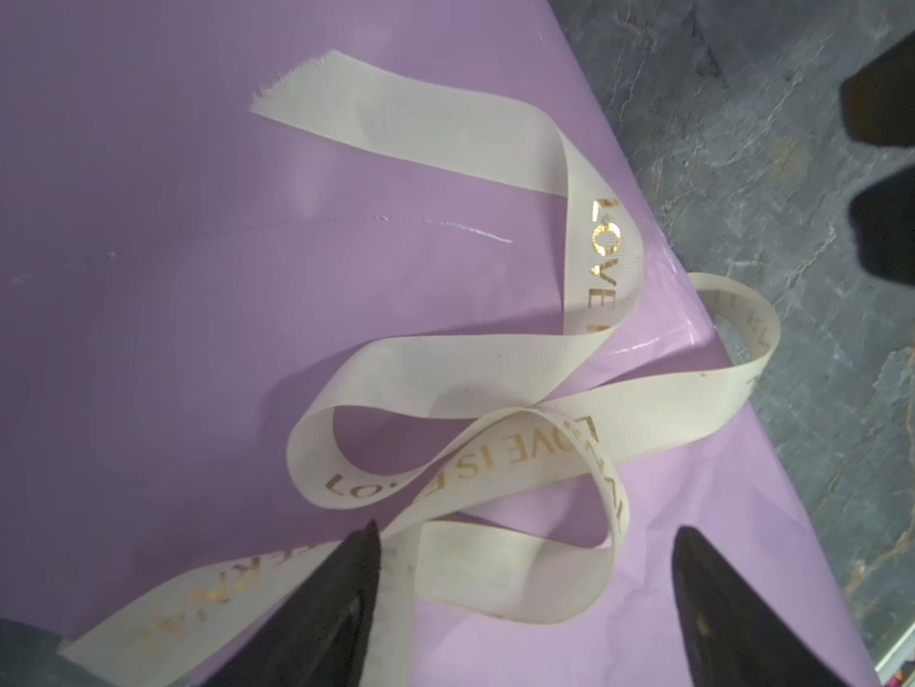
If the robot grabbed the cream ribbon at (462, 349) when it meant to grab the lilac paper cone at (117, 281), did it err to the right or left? right
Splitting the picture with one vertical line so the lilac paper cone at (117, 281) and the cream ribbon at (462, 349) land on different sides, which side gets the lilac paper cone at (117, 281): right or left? left
